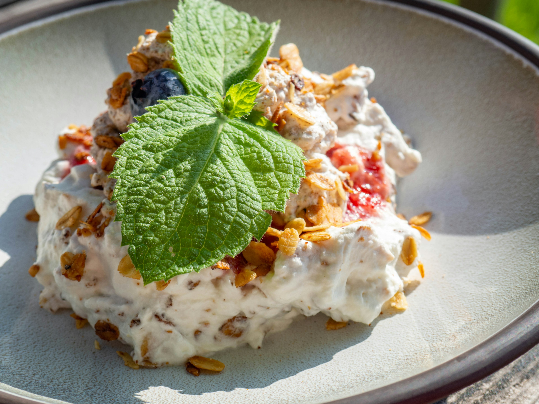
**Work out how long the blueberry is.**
Probably 13 millimetres.

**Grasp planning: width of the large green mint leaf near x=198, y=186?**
About 40 millimetres, judging by the image.

